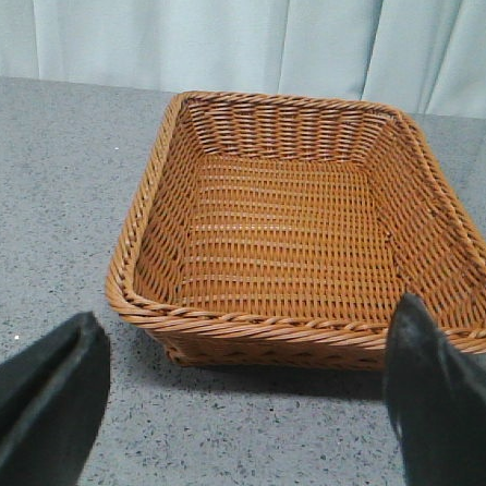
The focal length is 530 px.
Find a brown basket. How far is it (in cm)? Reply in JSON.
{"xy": [286, 216], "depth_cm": 48.3}
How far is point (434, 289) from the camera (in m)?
0.38
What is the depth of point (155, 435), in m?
0.30
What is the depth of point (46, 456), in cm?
8.4
